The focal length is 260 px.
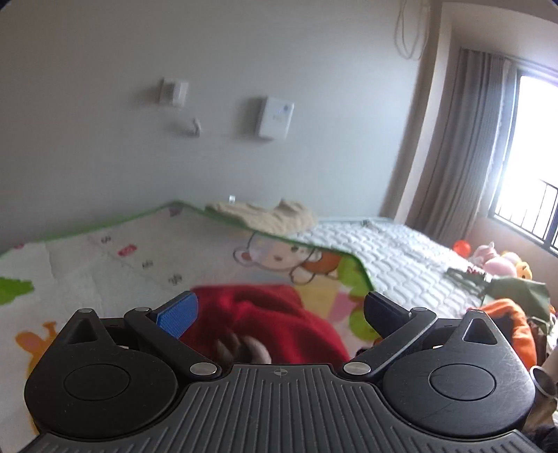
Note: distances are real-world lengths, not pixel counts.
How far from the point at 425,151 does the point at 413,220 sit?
0.640m

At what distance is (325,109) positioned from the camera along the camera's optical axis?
1.084 meters

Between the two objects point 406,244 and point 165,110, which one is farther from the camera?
point 406,244

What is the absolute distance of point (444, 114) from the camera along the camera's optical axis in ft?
5.423

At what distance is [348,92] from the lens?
3.662 ft

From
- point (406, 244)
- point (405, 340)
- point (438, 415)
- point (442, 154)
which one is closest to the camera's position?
point (438, 415)

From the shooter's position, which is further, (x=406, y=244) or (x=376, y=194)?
(x=376, y=194)

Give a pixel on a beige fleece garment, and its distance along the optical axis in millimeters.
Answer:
(272,213), 867 millimeters

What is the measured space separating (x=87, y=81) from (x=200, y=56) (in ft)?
1.249

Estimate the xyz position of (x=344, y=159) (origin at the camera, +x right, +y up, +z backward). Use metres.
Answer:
(0.337, 0.357, -1.282)

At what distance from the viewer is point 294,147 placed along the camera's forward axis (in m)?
1.077

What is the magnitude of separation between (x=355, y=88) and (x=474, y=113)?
4.388 ft

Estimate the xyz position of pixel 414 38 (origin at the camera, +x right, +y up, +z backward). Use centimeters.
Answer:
(90.5, 127.3, -120.9)

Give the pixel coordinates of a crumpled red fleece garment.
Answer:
[265, 314]

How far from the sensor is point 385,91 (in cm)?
125.4

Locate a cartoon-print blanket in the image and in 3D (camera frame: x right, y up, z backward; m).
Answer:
(105, 265), at (-0.425, -0.089, -0.525)

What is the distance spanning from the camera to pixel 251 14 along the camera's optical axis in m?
0.709

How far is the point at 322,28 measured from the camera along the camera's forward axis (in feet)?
2.901

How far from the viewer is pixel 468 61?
1.429 metres

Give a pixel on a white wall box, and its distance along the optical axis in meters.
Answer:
(276, 118), 0.944 meters

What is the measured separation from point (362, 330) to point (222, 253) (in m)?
0.372
